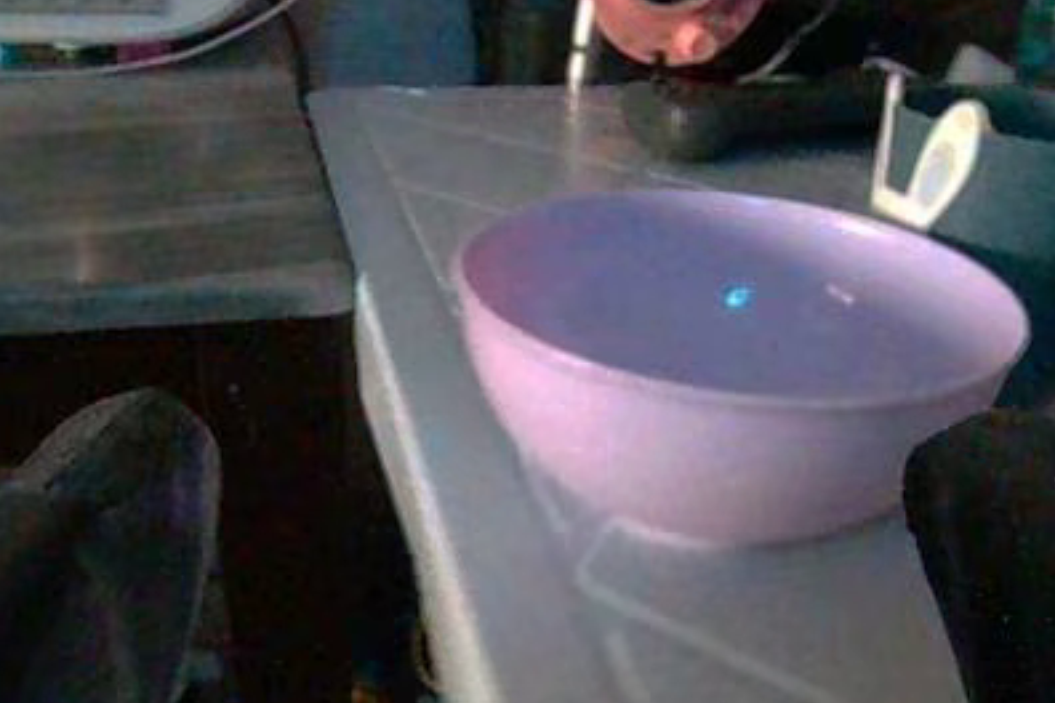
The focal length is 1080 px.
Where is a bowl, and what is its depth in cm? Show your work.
Pixel: (688, 411)
Opposite edges: (475, 367), (1008, 367)
Span in pixels = 1008 - 475 = 533 px
Physical span ≈ 11.1 cm
Depth = focal length × physical span / span in pixels = 1080 × 11.1 / 533 = 22.5 cm
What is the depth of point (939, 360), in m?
0.266
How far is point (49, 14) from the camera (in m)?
0.680
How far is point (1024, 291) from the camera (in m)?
0.291
